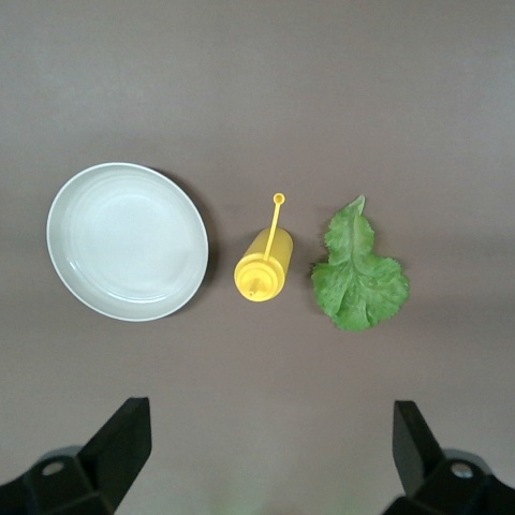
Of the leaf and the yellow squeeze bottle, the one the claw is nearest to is the yellow squeeze bottle.
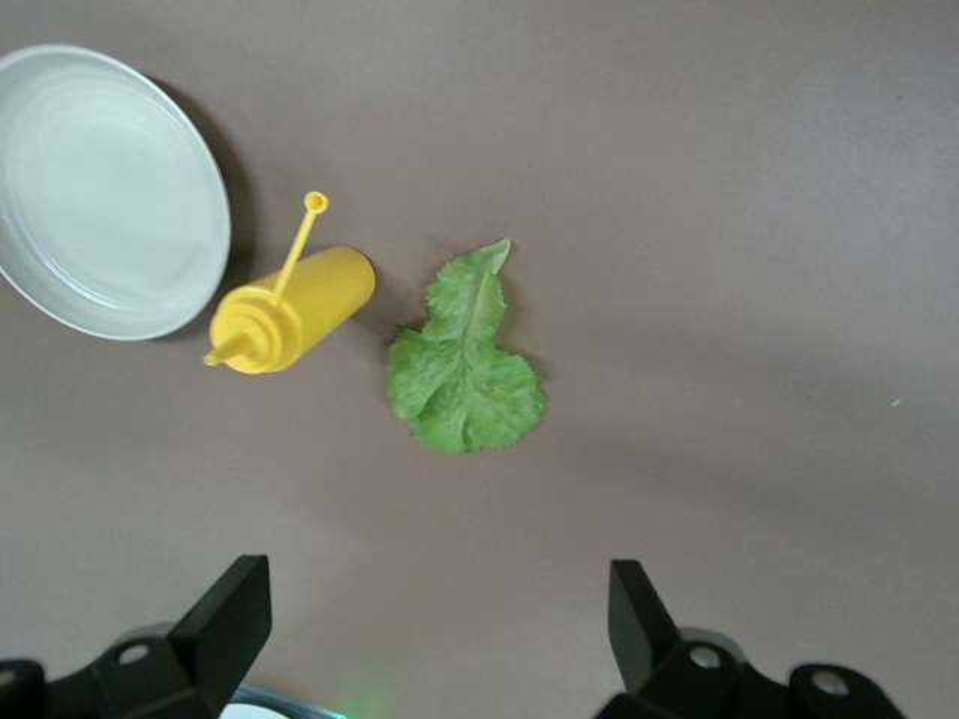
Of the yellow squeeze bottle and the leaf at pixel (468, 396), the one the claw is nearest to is the yellow squeeze bottle.
